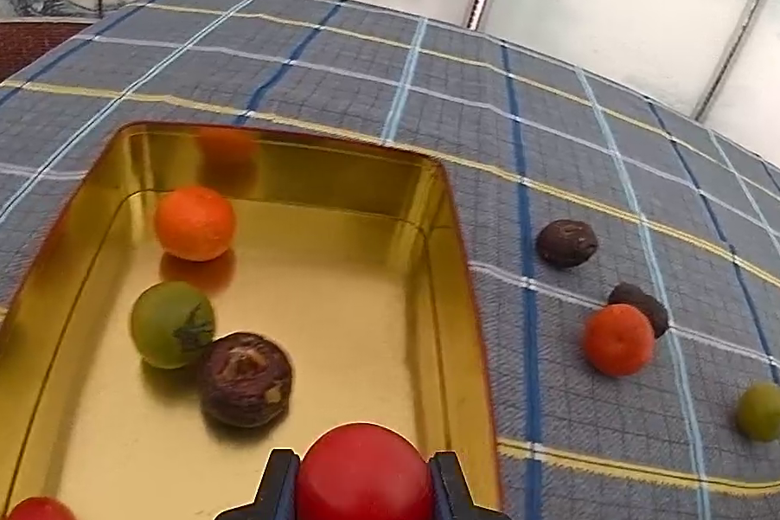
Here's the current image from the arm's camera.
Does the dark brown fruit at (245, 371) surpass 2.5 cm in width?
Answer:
yes
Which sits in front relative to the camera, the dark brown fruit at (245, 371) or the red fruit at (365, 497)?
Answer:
the red fruit
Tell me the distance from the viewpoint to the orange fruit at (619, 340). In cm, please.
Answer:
24.8 cm
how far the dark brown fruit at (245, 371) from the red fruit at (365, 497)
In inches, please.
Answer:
4.2 in
